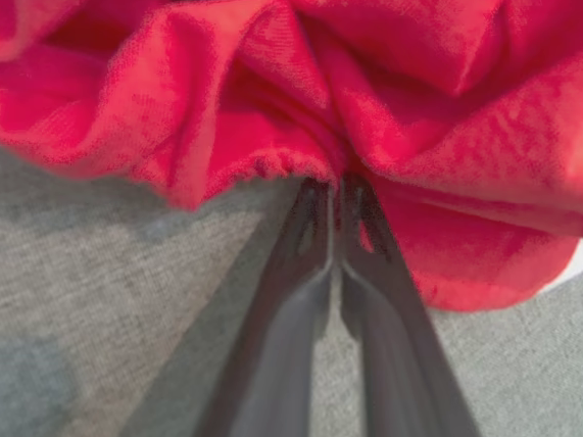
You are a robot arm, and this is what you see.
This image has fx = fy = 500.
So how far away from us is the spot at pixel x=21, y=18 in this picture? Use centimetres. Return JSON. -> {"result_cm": 6.2}
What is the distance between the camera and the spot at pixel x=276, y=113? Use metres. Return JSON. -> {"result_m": 0.090}
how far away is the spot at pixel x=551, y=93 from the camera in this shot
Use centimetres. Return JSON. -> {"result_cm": 6.2}
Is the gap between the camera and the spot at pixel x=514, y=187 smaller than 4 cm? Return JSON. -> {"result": false}
